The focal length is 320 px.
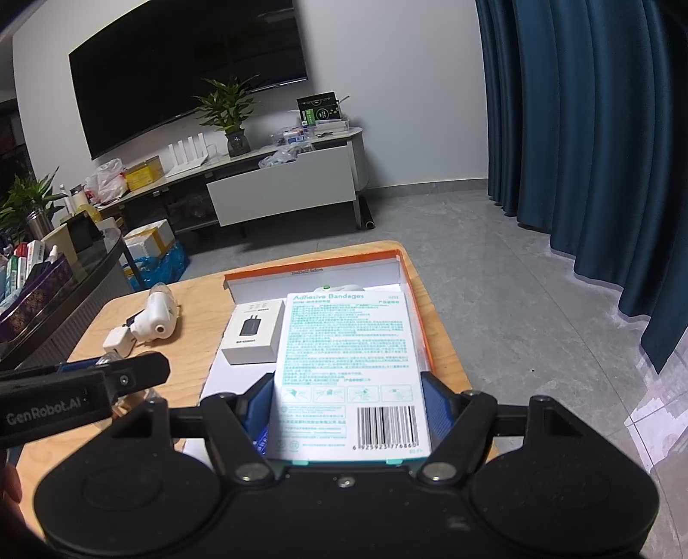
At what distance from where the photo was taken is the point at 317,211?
173.5cm

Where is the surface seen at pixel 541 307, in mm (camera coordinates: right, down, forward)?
(609, 17, 870)

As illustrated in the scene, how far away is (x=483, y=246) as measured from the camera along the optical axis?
3.991 ft

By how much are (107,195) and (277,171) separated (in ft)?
3.279

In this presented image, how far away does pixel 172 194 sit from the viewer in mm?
1354

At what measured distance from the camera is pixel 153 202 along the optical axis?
52.85 inches

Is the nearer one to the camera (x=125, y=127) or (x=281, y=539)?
(x=281, y=539)

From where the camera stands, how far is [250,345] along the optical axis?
0.316m

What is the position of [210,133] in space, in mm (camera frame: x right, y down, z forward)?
(-732, -909, 1441)

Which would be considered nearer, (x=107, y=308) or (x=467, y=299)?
(x=107, y=308)

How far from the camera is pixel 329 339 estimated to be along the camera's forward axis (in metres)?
0.147

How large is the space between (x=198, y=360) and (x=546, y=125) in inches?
54.54

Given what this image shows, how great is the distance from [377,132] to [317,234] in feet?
2.126

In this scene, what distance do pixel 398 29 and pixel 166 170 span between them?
4.882ft

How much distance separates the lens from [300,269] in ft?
1.310

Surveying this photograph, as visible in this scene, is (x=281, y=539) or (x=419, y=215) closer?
(x=281, y=539)

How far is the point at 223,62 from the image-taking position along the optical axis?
1182 millimetres

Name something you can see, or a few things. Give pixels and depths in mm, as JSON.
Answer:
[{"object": "teal bandage box", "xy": [348, 366], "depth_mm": 137}]
